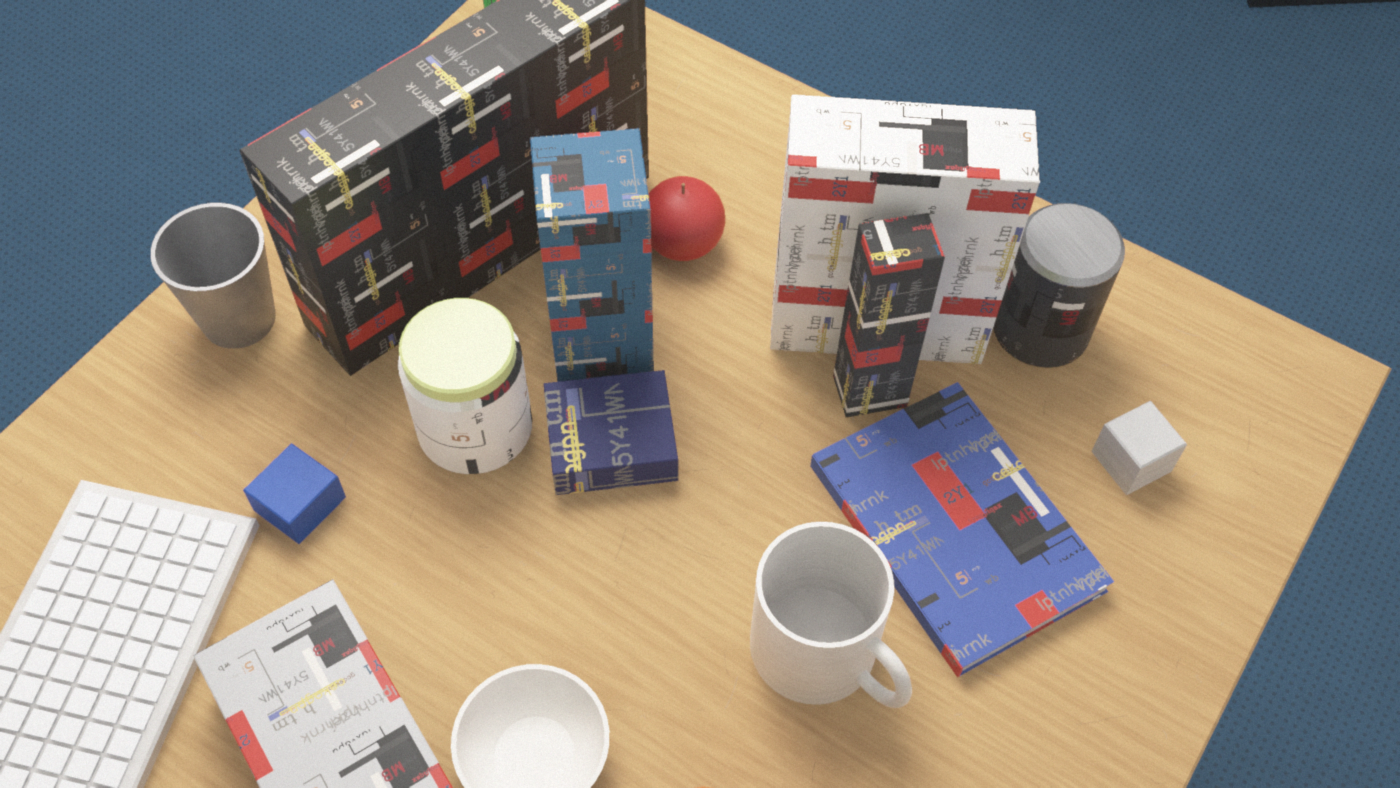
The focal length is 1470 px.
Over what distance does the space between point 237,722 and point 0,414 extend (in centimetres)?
125.6

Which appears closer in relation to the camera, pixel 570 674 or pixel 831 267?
pixel 570 674

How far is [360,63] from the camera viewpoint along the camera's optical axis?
2298 millimetres

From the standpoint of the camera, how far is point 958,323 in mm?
1060

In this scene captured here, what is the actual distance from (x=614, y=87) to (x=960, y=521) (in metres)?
0.401

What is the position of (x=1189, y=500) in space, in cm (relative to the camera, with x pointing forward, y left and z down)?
(104.3, -34.8, 7.6)

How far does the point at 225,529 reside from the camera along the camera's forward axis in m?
1.001

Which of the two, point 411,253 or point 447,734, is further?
point 411,253

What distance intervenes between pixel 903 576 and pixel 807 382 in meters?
0.176

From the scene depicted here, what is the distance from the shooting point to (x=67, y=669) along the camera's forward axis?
37.24 inches

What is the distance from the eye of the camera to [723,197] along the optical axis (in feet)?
3.891

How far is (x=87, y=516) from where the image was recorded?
3.308 ft

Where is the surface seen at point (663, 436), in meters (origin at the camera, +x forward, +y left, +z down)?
(1.028, 0.026, 0.030)

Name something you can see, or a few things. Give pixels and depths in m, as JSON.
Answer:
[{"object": "book", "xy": [960, 527], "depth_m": 1.010}, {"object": "box", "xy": [439, 163], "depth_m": 0.996}]

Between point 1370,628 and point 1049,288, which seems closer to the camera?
point 1049,288

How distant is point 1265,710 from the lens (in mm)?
1753

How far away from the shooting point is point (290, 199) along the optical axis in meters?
0.923

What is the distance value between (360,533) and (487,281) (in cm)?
22.6
